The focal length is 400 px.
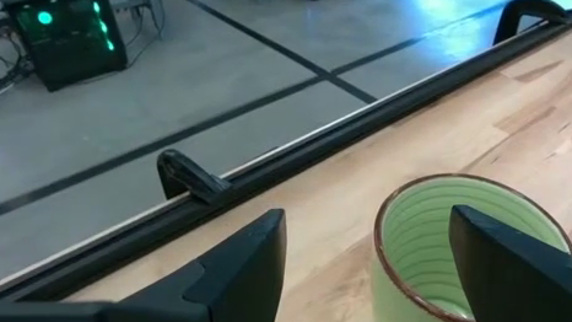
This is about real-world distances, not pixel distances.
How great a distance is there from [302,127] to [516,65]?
1.42 m

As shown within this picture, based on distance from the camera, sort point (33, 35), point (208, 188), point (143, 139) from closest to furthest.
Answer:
point (208, 188), point (143, 139), point (33, 35)

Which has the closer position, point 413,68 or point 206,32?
point 413,68

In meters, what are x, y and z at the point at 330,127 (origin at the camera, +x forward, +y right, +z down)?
(0.410, 0.047, -0.035)

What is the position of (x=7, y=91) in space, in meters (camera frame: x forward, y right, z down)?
(2.441, -1.583, -0.400)

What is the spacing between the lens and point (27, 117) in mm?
2207

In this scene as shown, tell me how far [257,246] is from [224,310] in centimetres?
1.9

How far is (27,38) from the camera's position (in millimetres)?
2257

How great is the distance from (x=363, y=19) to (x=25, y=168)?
2.34 m

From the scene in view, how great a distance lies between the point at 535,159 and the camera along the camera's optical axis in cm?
36.6

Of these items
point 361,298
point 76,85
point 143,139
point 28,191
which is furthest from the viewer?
point 76,85

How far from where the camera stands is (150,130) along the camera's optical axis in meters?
2.02

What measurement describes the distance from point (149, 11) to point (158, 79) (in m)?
1.02

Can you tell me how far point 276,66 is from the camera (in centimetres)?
243.8

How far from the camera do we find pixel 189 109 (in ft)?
6.99

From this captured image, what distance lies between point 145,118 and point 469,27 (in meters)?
2.25

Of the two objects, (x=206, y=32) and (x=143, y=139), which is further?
(x=206, y=32)

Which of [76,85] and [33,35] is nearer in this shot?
[33,35]

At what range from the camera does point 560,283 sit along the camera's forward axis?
5.9 cm

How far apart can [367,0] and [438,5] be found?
592 mm

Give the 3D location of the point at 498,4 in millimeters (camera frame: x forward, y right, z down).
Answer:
(3069, 1753, -1292)

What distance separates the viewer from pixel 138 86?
2.39m

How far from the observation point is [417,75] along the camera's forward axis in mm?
2220
